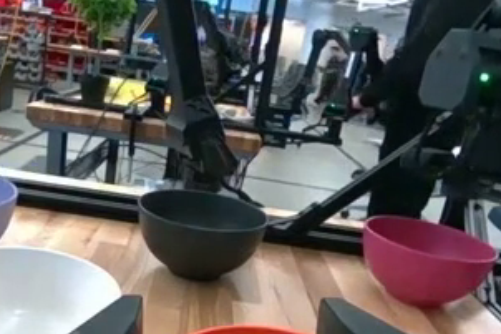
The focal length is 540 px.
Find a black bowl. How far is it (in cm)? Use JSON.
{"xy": [214, 231], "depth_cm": 55.0}
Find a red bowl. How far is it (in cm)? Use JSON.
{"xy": [428, 260], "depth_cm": 58.0}
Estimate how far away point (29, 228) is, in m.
0.696
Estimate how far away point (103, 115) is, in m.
1.791
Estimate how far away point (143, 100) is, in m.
1.956
